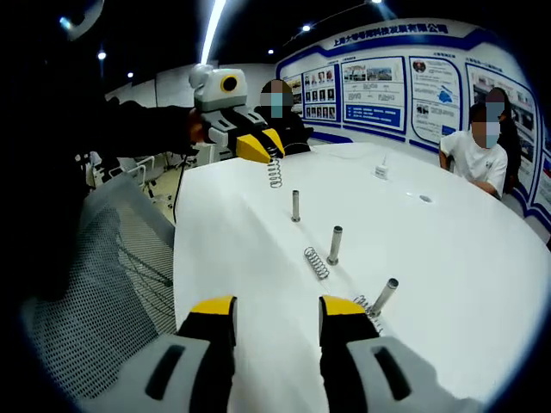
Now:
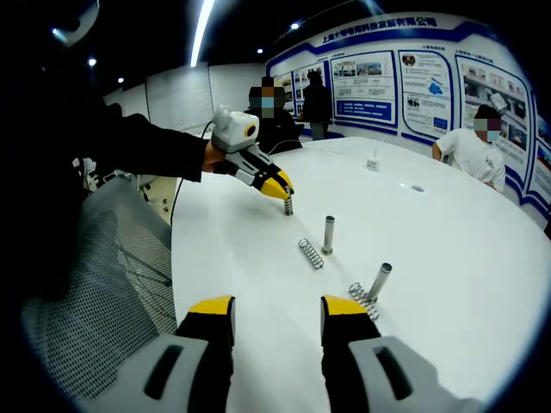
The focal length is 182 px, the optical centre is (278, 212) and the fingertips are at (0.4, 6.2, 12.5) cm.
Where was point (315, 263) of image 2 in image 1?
[320, 273]
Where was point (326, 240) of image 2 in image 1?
[333, 250]
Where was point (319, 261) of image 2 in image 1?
[325, 271]
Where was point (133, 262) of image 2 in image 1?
[133, 261]
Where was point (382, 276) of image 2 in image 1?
[388, 291]
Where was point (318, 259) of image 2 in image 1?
[323, 269]
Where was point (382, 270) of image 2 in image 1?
[388, 285]
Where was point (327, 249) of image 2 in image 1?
[333, 258]
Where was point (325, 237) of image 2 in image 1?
[332, 247]
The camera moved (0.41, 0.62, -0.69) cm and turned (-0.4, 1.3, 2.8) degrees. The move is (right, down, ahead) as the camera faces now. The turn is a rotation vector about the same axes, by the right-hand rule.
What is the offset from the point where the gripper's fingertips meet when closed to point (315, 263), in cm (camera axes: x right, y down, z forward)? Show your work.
Same point in image 1: (320, 273)
Lens distortion: small
Corrected for the turn = (320, 273) rotated by (0.4, -1.3, -2.8) degrees = (318, 269)
Parallax in y = 269 − 263 = 6 px, too small to triangulate
Estimated depth ≈ 22.6 cm
Right of the camera ≈ 4.8 cm
Down from the camera ≈ 6.6 cm
Offset = (right, down, depth) − fingertips = (4.8, 6.6, 22.6) − (0.4, 6.2, 12.5) = (4.4, 0.4, 10.1) cm
Would the fingertips close on that exact spot? no
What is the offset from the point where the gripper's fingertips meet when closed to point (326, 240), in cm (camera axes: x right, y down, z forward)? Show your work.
Same point in image 1: (333, 250)
Lens distortion: small
Corrected for the turn = (333, 250) rotated by (0.4, -1.3, -2.8) degrees = (330, 246)
Parallax in y = 246 − 240 = 6 px, too small to triangulate
Estimated depth ≈ 23.6 cm
Right of the camera ≈ 6.4 cm
Down from the camera ≈ 3.7 cm
Offset = (right, down, depth) − fingertips = (6.4, 3.7, 23.6) − (0.4, 6.2, 12.5) = (6.0, -2.5, 11.1) cm
Would the fingertips close on that exact spot? no
